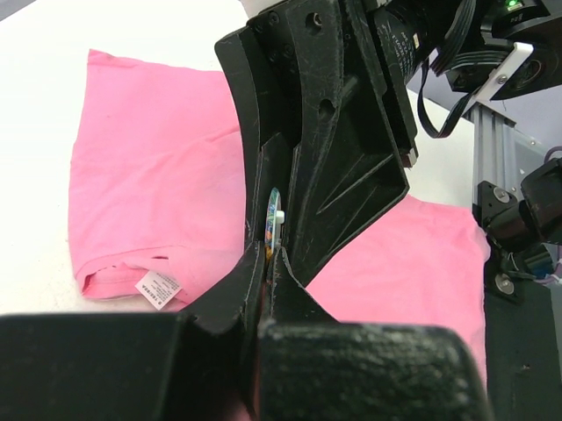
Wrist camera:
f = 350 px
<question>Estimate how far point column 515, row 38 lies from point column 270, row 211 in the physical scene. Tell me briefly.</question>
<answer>Taking depth into account, point column 270, row 211 and point column 515, row 38 are 7.1 in apart.</answer>
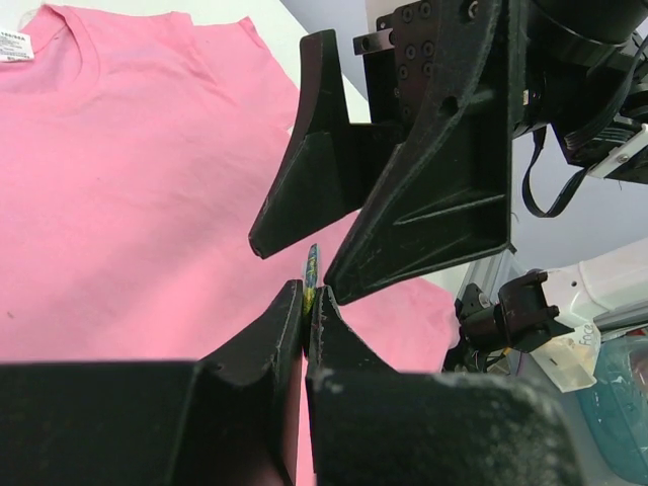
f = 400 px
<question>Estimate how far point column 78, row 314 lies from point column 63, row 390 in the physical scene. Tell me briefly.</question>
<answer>Taking depth into account, point column 63, row 390 and point column 78, row 314 are 13.1 in apart.</answer>
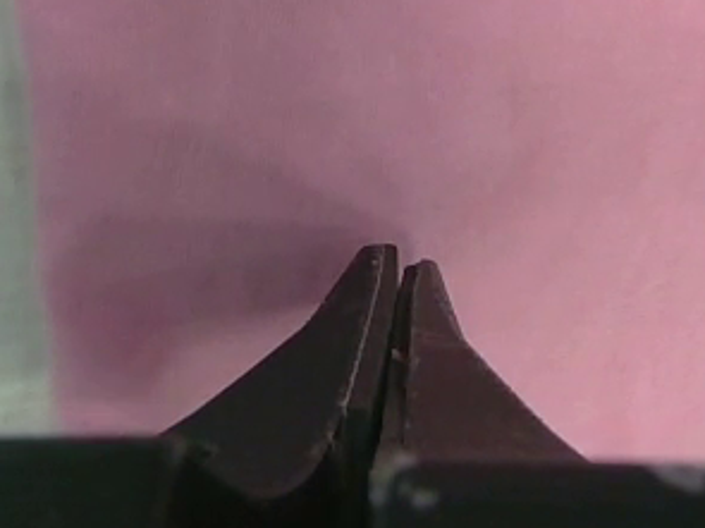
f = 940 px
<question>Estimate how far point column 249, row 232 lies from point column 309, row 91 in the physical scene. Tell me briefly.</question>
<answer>Taking depth into account, point column 309, row 91 and point column 249, row 232 are 1.0 in apart.</answer>
